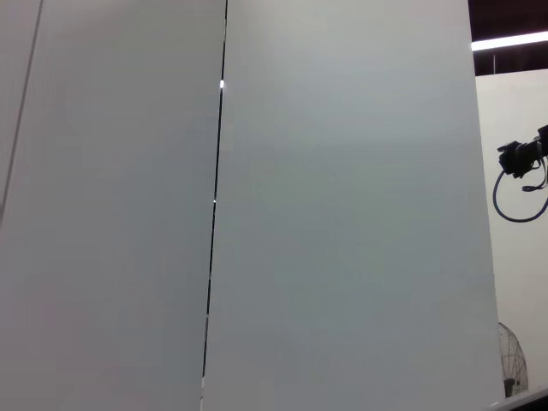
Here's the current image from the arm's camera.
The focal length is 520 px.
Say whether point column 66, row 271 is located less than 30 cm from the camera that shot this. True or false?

false

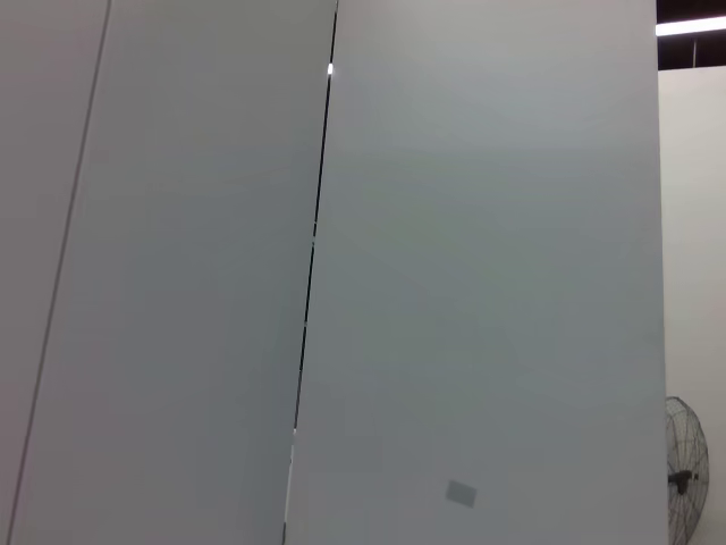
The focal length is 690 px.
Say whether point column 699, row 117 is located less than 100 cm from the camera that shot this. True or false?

false

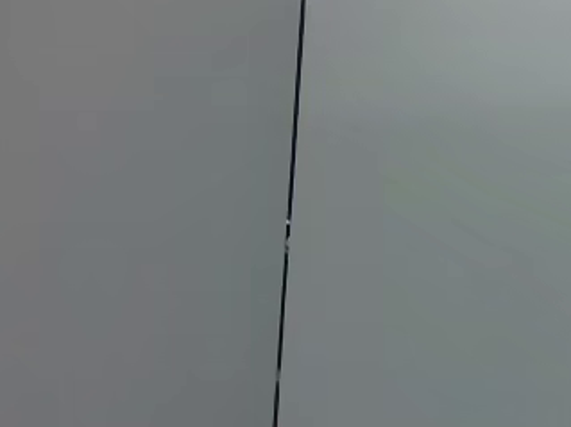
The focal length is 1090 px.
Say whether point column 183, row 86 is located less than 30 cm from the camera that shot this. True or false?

false

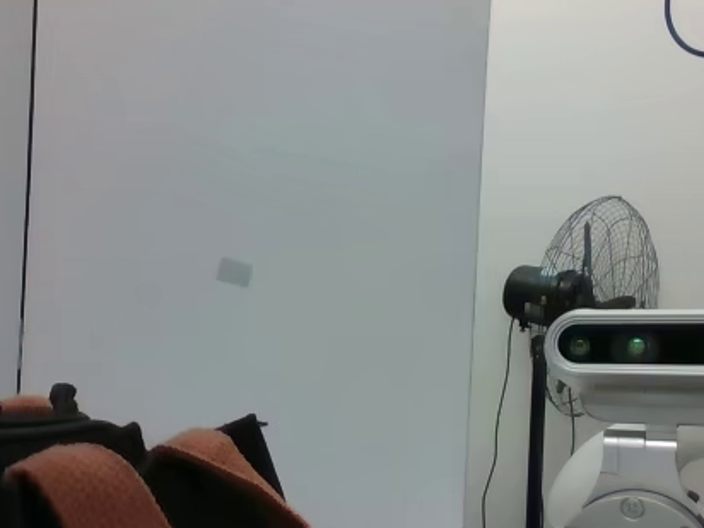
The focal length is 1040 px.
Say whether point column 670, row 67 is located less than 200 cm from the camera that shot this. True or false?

false

